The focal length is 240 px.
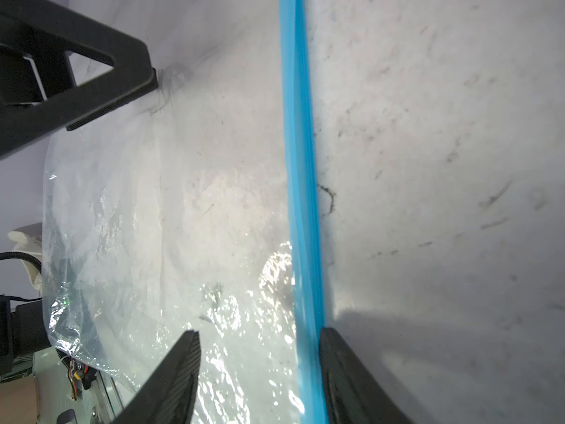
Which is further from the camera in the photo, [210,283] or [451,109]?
[210,283]

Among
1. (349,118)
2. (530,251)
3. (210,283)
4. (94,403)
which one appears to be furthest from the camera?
(94,403)

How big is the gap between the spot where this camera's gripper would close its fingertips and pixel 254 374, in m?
0.049

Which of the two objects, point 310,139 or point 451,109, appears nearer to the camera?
point 451,109

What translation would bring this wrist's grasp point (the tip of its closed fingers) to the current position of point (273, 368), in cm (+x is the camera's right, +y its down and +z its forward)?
(0.6, 2.6, 2.8)

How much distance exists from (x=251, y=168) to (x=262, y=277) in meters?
0.054

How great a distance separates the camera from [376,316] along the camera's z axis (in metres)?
0.094

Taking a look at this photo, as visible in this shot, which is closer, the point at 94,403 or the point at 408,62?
the point at 408,62

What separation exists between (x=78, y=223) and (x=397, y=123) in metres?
0.413

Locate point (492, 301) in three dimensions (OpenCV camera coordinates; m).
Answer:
(0.059, 0.024, 0.076)

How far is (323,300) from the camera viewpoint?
106 millimetres

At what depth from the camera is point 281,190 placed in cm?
11.6

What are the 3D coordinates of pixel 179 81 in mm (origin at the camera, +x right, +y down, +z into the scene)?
(-74, -88, 162)

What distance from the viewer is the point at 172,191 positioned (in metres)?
0.171

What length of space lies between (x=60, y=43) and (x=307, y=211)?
0.119m

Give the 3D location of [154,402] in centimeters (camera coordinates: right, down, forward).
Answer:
(-3.3, 4.5, 5.9)

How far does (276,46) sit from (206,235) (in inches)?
4.20

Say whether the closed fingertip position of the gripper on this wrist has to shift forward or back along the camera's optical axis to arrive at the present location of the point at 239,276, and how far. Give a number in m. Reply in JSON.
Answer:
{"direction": "forward", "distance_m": 0.039}

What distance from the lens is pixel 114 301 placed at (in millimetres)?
242

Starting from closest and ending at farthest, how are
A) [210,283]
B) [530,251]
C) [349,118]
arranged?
[530,251] < [349,118] < [210,283]

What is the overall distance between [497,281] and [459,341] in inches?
0.82

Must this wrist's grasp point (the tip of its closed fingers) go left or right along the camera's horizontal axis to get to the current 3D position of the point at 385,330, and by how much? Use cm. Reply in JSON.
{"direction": "right", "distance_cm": 4.8}

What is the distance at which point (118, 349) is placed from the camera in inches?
9.24

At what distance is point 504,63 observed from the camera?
72 millimetres

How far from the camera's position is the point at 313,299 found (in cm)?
10.4

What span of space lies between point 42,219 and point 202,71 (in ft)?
2.064

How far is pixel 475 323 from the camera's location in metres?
0.079
